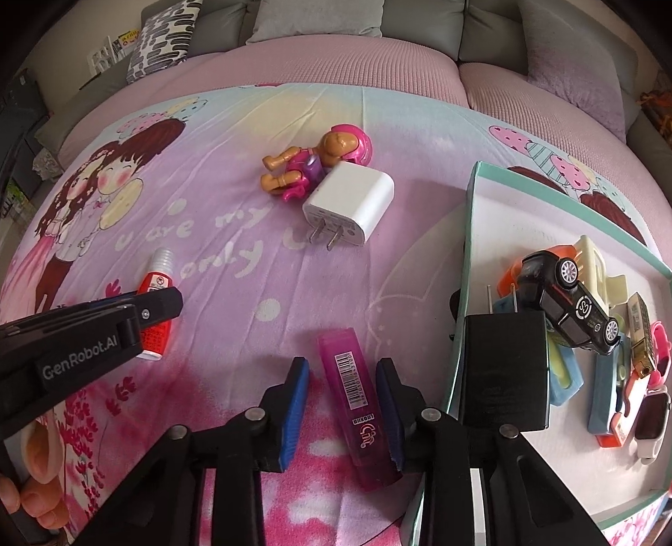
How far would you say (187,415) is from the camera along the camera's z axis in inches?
4.36

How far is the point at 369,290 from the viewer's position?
144 millimetres

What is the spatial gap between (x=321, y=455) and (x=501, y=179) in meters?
0.208

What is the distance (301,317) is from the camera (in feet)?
0.452

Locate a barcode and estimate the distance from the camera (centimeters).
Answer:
(357, 400), 10.8 centimeters

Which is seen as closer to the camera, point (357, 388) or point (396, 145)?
point (357, 388)

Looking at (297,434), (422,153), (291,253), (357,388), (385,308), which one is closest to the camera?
(297,434)

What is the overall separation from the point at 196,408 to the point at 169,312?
0.055 meters

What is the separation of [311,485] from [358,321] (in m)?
0.088

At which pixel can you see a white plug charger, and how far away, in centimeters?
(350, 204), 14.5 centimeters

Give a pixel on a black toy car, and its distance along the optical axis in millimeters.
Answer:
[566,302], 82 millimeters

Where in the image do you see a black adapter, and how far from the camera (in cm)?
(504, 371), 8.4 cm

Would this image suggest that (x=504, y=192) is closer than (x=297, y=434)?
No

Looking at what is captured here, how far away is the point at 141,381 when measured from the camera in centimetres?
11.9

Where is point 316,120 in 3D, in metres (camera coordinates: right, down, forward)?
(-0.020, -0.155, 0.233)

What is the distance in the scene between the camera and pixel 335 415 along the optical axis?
4.39 inches

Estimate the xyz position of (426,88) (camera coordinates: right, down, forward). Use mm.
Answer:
(139, -296, 325)

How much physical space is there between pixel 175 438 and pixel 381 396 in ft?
0.268

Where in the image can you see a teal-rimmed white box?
[471, 259]

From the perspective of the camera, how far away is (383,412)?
0.095 m

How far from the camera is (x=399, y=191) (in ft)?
0.588

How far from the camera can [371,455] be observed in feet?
0.314
